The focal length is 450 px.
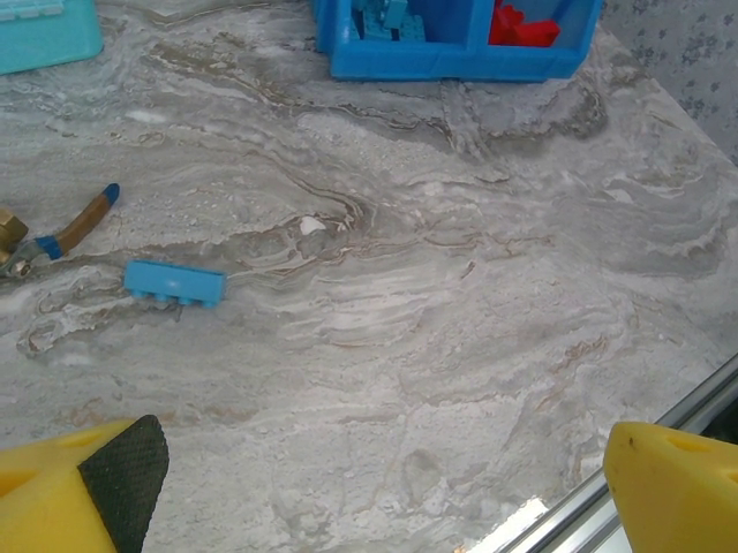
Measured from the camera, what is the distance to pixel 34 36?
368 millimetres

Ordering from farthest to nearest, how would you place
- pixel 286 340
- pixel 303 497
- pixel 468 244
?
1. pixel 468 244
2. pixel 286 340
3. pixel 303 497

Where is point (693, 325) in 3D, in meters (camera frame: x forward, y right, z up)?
(0.458, 0.326, -0.049)

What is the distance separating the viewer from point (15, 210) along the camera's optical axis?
33.7 centimetres

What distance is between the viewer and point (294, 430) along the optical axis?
31.9 centimetres

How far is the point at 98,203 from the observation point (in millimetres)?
338

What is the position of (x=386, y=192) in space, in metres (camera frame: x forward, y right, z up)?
(0.433, 0.012, 0.081)

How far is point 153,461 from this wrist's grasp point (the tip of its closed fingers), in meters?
0.05

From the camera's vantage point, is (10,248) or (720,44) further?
(720,44)

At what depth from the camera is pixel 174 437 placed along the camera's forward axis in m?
0.30

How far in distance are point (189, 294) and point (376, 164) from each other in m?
0.22

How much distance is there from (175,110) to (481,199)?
0.30 m

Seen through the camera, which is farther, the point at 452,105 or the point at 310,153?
the point at 452,105

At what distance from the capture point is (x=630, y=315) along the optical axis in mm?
442

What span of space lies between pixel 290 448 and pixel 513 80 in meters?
0.49

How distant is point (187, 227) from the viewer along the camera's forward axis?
0.37 meters

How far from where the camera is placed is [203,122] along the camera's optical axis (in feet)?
1.36

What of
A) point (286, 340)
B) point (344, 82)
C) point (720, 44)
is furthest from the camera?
point (720, 44)

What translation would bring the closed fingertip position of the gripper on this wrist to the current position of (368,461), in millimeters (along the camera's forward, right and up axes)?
(229, -6, -97)

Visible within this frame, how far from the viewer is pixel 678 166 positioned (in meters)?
0.57

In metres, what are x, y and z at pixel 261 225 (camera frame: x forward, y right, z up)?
(0.384, -0.096, 0.044)

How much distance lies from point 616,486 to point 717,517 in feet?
0.09

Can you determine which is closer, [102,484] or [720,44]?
[102,484]

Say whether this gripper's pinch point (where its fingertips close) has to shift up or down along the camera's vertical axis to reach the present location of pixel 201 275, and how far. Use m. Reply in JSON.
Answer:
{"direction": "up", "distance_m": 0.036}

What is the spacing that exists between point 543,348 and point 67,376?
0.37 m

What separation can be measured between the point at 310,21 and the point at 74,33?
242 mm

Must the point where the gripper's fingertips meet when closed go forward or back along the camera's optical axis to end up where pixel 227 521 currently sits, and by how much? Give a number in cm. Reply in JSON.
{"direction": "forward", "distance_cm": 19.2}
